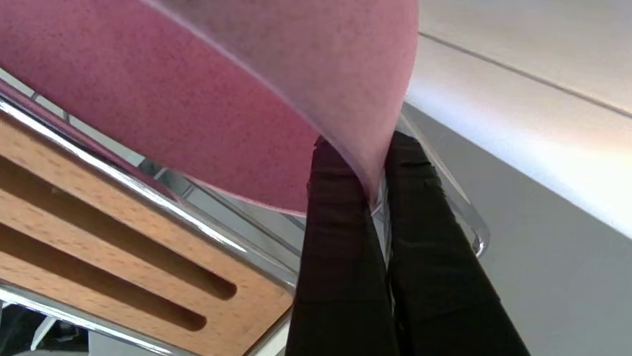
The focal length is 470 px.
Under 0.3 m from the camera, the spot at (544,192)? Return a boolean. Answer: False
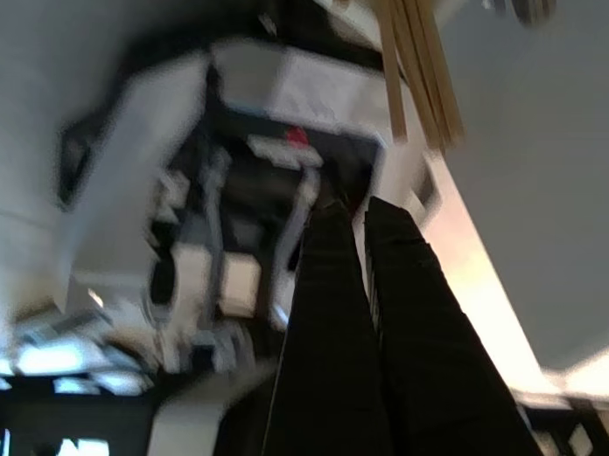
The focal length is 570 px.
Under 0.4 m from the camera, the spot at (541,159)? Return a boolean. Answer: True
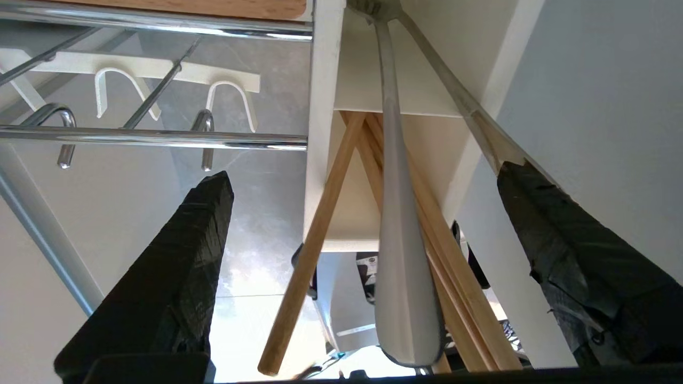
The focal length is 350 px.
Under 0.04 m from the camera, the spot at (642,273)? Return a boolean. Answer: False
